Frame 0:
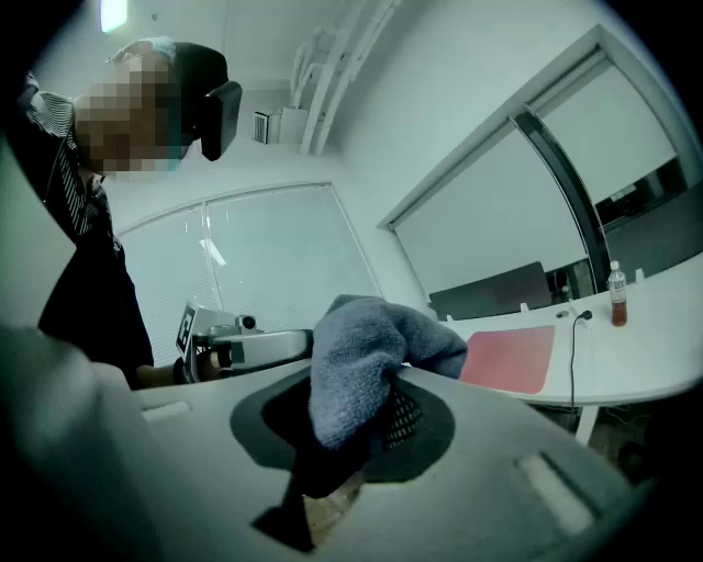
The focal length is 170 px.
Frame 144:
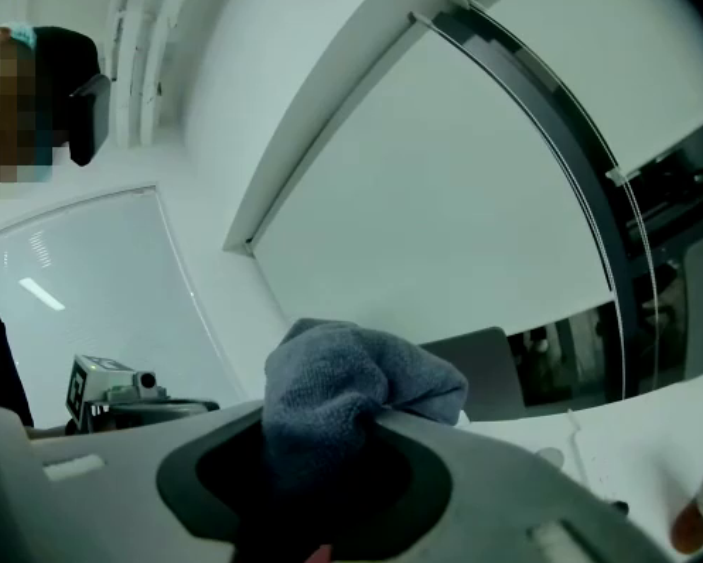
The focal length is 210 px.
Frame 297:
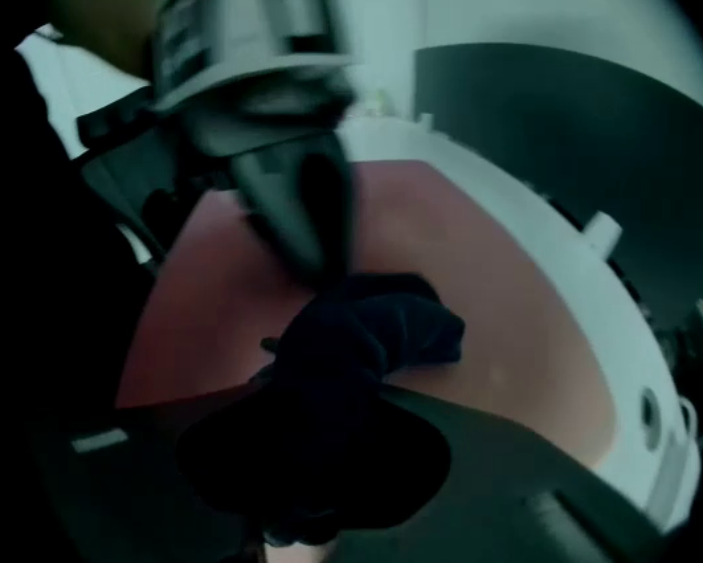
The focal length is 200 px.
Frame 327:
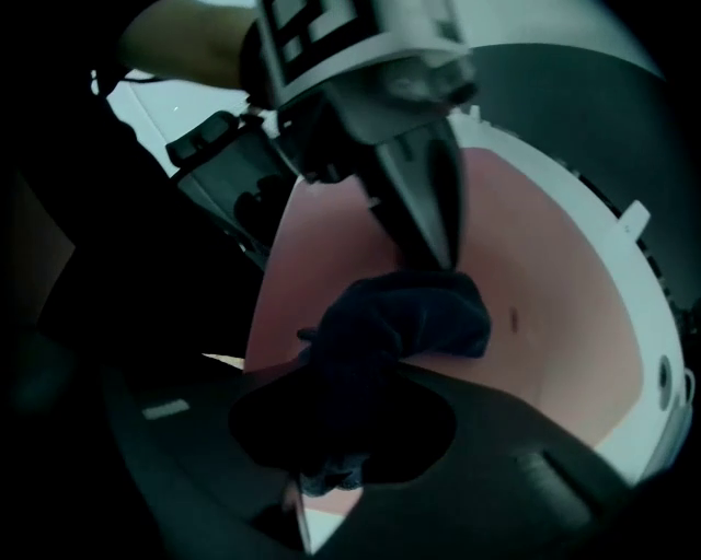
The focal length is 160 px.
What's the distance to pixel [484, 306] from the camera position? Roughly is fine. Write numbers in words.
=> One hundred five millimetres
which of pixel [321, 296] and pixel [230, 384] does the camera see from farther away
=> Pixel [321, 296]
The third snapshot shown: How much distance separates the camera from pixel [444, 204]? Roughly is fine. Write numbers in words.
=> Two hundred thirty-seven millimetres
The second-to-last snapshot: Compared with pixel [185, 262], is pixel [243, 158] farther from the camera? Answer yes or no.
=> No
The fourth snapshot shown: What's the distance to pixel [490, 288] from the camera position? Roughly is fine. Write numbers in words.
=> One hundred eleven millimetres
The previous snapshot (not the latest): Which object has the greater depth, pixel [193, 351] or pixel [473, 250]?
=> Pixel [473, 250]
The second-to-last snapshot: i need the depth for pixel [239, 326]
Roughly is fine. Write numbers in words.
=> One hundred thirty millimetres
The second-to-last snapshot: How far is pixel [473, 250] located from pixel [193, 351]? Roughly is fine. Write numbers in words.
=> Two hundred fifty-five millimetres
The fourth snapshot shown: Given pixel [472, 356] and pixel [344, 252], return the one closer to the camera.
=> Pixel [472, 356]
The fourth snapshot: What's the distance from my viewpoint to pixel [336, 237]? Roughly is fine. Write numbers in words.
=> One hundred ninety-three millimetres
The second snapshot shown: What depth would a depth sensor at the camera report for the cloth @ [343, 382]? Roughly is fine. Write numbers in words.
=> Eighty-three millimetres
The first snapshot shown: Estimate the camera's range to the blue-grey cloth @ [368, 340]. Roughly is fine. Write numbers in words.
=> Eighty millimetres
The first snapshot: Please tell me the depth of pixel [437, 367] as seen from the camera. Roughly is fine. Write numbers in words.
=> Ninety-five millimetres
